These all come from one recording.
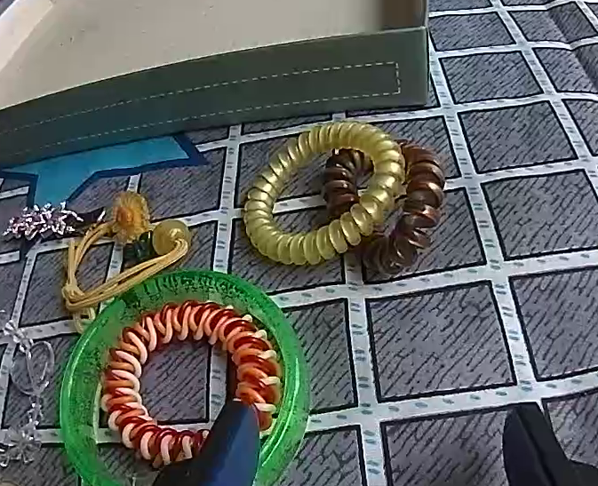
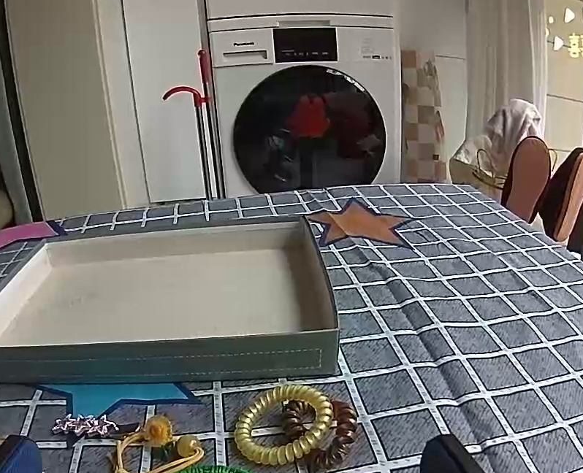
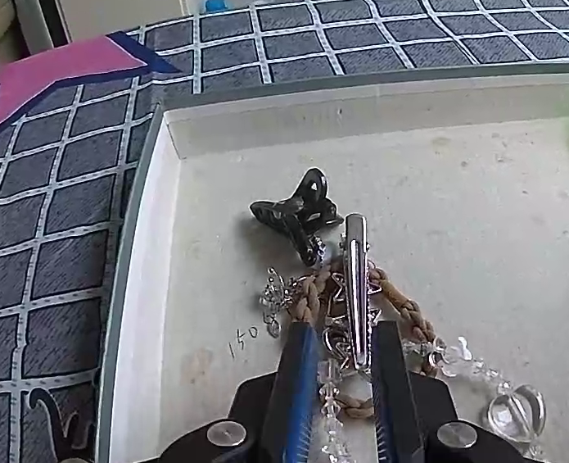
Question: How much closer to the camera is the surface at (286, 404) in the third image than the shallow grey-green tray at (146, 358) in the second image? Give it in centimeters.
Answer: 18.1 centimeters.

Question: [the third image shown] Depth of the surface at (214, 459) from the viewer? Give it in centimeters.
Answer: Around 7.4 centimeters.

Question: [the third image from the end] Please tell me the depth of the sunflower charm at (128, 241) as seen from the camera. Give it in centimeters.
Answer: Around 19.1 centimeters.

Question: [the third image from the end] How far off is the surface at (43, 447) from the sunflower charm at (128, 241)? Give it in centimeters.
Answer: Around 7.8 centimeters.

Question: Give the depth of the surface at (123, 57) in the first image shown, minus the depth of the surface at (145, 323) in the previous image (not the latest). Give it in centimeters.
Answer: -5.7 centimeters.

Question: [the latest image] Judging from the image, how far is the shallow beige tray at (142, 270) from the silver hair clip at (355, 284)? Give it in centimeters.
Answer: Around 7.8 centimeters.

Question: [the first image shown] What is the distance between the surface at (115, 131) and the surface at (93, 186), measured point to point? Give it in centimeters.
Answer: Around 2.6 centimeters.

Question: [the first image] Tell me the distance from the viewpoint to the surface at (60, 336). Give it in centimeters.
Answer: Around 17.9 centimeters.

